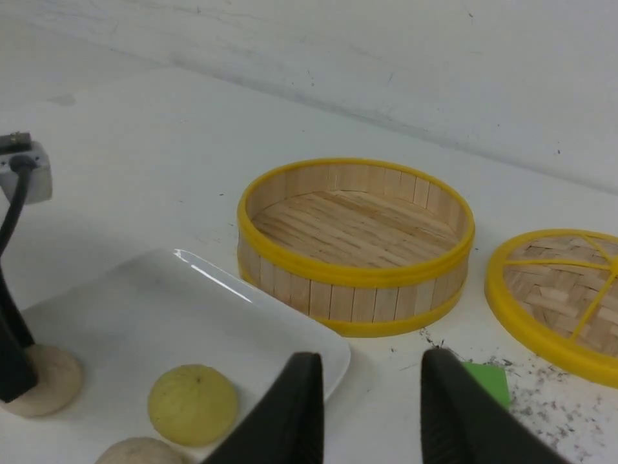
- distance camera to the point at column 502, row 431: 8.1 centimetres
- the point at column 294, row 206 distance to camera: 61.3 centimetres
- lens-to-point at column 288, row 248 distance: 54.5 centimetres
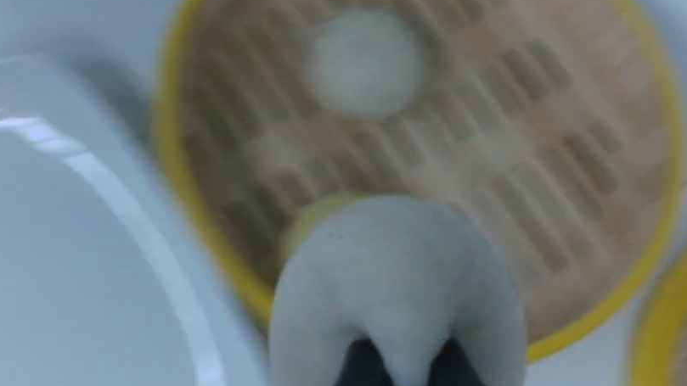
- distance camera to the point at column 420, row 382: 10.3 centimetres
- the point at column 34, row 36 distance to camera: 39.4 centimetres
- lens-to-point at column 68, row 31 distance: 39.6 centimetres
